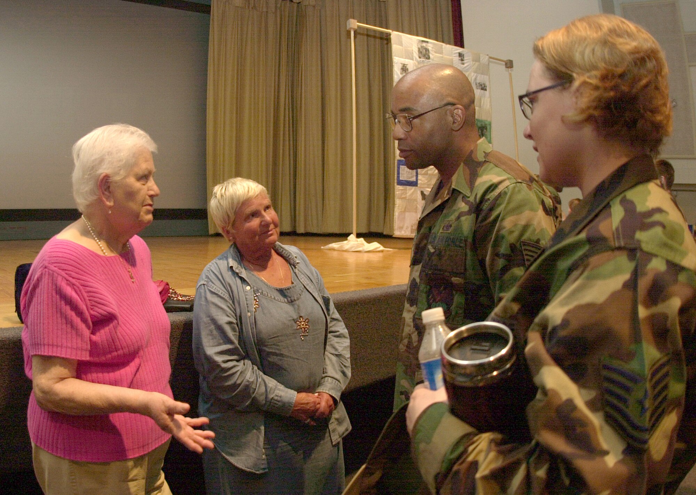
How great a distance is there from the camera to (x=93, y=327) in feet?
4.50

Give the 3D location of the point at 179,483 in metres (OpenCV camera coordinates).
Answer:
(-0.75, 1.05, 2.58)

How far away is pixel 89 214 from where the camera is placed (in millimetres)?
1503

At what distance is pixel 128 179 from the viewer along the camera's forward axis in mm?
1521

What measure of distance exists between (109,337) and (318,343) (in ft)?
2.61

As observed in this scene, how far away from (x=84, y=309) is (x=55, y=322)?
0.07 meters

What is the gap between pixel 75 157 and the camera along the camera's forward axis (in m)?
1.53

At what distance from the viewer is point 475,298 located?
1459mm

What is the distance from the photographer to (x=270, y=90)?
23.6 feet

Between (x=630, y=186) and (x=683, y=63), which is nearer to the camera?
(x=630, y=186)

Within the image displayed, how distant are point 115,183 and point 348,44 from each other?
6.28 meters

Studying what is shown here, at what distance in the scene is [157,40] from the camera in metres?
6.82

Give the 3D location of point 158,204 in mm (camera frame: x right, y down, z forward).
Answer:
(-2301, -519, 6992)

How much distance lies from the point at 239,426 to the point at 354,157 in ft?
12.9

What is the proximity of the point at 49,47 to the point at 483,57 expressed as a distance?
15.3 feet

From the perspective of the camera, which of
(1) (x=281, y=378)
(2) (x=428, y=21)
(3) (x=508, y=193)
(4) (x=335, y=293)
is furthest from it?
(2) (x=428, y=21)

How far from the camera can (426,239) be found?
1.63 m

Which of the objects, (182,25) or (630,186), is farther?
(182,25)

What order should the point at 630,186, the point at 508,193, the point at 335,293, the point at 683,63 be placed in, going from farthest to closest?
1. the point at 683,63
2. the point at 335,293
3. the point at 508,193
4. the point at 630,186

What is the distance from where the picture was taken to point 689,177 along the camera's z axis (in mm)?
5156

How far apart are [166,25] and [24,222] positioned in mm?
2796

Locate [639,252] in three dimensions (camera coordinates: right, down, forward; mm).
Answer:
(315, 5, 622)
